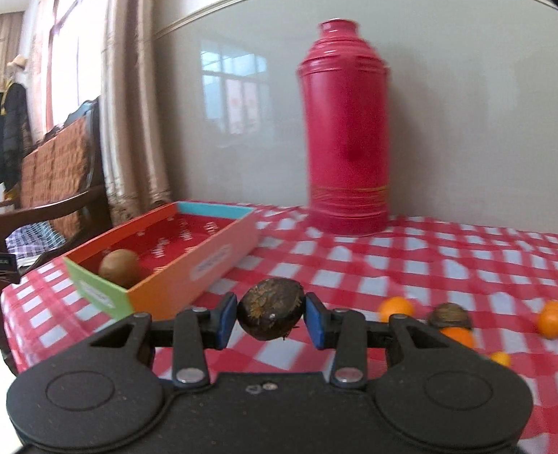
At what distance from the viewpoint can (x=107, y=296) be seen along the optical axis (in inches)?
8.70

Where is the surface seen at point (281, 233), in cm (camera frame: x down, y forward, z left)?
(1.0, 44.2, -0.4)

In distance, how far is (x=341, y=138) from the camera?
1.197 ft

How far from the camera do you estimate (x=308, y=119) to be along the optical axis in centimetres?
40.5

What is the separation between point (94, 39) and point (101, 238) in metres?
1.34

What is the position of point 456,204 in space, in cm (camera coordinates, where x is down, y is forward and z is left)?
(-4.7, 44.8, -35.2)

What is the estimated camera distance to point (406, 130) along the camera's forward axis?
0.46m

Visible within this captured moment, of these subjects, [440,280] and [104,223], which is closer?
[440,280]

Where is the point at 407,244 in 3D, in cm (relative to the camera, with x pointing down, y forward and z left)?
(2.5, 37.1, -19.3)

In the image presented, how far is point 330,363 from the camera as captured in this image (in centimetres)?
19.3

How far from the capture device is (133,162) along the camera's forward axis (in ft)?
2.18

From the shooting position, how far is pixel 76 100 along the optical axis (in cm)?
108.5

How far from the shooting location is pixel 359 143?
365 millimetres

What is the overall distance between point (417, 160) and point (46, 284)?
690 mm

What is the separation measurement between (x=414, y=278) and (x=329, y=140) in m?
0.23

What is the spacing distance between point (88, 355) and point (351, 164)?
0.39 meters

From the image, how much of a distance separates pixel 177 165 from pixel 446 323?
0.76m

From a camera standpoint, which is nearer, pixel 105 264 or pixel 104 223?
pixel 105 264

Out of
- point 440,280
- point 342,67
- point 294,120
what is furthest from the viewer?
point 294,120

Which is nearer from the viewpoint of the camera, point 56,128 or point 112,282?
point 112,282

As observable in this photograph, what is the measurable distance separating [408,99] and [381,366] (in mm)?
464

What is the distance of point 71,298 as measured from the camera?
0.27 m

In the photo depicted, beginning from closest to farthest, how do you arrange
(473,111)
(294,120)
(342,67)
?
1. (342,67)
2. (473,111)
3. (294,120)
